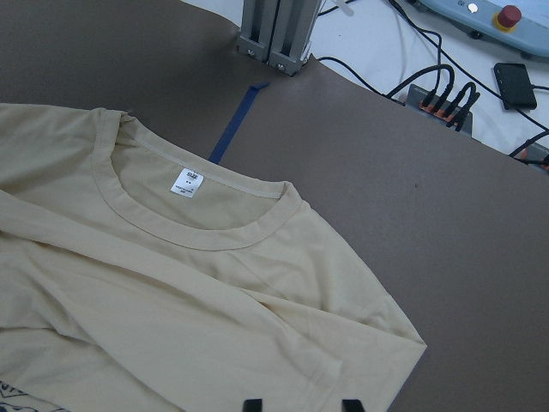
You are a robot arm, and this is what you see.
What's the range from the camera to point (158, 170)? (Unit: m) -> 0.356
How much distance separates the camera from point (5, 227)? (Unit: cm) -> 32.2
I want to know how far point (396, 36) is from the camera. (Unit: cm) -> 58.1
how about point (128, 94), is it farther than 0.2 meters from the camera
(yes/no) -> yes
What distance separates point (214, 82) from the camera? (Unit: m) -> 0.392
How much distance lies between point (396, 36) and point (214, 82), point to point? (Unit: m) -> 0.328
